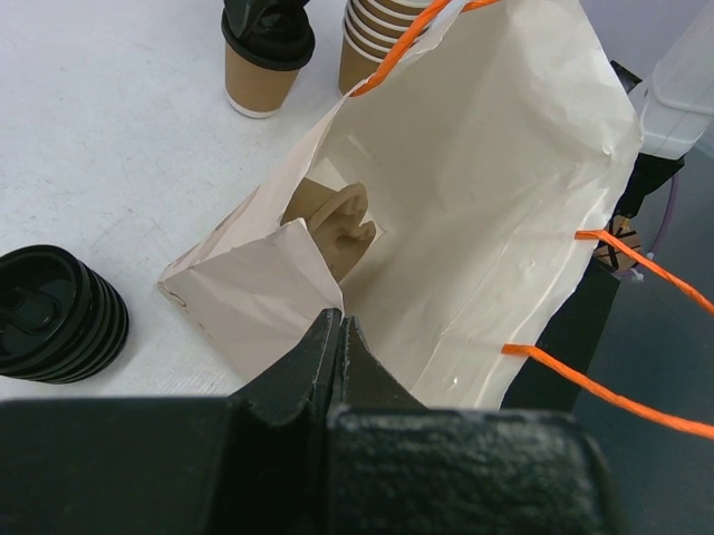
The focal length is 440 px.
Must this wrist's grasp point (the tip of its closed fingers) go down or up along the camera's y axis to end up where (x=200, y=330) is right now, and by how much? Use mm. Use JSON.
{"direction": "down", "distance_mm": 35}

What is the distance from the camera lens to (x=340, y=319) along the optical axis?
13.4 cm

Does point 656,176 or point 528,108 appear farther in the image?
point 656,176

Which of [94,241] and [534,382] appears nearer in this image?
[94,241]

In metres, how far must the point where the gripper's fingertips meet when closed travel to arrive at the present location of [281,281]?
0.031

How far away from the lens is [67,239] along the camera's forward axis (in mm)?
395

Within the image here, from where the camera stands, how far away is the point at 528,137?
26.8 centimetres

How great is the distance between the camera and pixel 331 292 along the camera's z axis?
149mm

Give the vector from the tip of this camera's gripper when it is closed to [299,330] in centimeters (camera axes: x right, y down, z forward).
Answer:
(-1.7, 0.6, 2.7)

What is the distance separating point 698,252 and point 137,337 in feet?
2.222

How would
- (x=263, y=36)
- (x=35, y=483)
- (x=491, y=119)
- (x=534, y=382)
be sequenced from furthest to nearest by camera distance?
(x=534, y=382)
(x=263, y=36)
(x=491, y=119)
(x=35, y=483)

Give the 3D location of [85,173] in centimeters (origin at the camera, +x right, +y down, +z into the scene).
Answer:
(-26.1, -9.6, 42.1)

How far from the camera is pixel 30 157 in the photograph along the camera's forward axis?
41.4 cm

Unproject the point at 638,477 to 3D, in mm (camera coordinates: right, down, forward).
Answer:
(287, 207, 438)

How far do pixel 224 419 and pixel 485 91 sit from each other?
282 mm

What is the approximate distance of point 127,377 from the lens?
1.194 feet

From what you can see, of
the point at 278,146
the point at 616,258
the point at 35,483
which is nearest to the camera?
the point at 35,483

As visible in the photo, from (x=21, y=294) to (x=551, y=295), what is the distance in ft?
1.133

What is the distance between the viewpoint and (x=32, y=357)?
0.930 ft

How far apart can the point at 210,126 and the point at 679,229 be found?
2.008 ft

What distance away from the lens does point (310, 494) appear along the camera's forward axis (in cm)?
6.3

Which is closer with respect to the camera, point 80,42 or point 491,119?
point 491,119

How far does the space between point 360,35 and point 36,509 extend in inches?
18.39

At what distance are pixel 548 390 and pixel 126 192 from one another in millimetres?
464

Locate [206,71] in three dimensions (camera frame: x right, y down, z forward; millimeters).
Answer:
(-169, -229, 497)

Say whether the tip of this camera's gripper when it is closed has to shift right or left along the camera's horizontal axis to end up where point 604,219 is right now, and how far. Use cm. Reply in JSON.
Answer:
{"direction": "right", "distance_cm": 13.6}

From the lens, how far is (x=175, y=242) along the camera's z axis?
416mm
